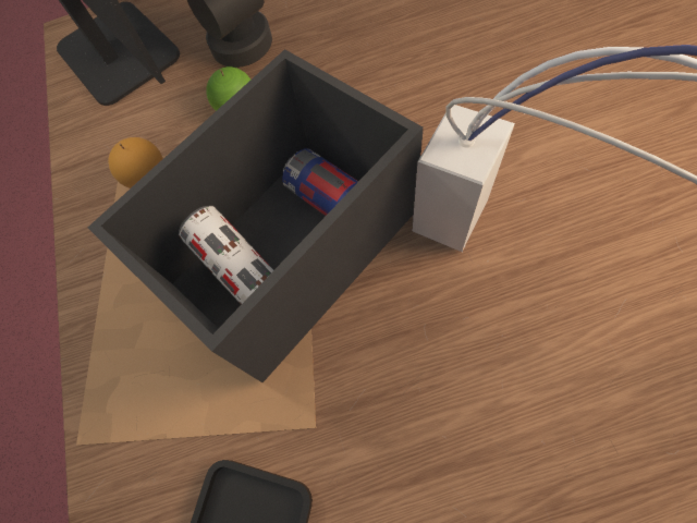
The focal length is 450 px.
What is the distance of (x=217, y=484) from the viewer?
19.81 inches

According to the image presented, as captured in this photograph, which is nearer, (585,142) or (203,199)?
(203,199)

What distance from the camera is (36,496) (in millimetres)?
1179

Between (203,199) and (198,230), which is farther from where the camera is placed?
(203,199)

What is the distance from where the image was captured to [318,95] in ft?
1.77

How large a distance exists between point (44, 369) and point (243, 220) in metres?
1.10

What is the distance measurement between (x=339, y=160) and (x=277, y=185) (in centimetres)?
9.8

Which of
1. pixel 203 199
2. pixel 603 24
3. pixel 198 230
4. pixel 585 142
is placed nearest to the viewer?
pixel 198 230

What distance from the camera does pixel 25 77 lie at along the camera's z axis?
1858mm

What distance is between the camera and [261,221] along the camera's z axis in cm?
63.4

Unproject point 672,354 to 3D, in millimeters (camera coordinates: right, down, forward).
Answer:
(356, 103, 522)

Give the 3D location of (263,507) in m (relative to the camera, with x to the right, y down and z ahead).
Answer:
(-0.093, 0.267, 0.490)

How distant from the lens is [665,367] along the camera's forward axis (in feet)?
1.70

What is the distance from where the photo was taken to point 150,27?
81.9 centimetres

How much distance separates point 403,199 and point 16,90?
2.04m

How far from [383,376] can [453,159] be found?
0.844 ft

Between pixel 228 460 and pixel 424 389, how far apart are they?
23.6 cm

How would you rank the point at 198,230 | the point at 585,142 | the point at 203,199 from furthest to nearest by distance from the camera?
the point at 585,142 → the point at 203,199 → the point at 198,230

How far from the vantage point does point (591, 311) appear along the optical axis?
54.9 cm

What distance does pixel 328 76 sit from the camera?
1.665 ft

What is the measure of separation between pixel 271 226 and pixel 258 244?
0.03 m

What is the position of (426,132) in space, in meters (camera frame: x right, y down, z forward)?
(0.114, -0.190, 0.676)
